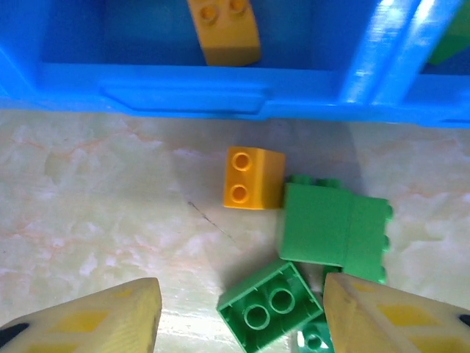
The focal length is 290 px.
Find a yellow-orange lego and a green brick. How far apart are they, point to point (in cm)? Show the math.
Yellow-orange lego: pixel (255, 169), depth: about 14.5 cm
Green brick: pixel (273, 301), depth: about 15.3 cm
Difference across the image: about 7.2 cm
Depth difference = 15.3 - 14.5 = 0.8 cm
Total distance = sqrt(difference across the image^2 + depth difference^2) = sqrt(7.2^2 + 0.8^2) = 7.2 cm
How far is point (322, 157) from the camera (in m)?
0.174
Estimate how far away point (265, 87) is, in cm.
12.0
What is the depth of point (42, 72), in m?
0.121
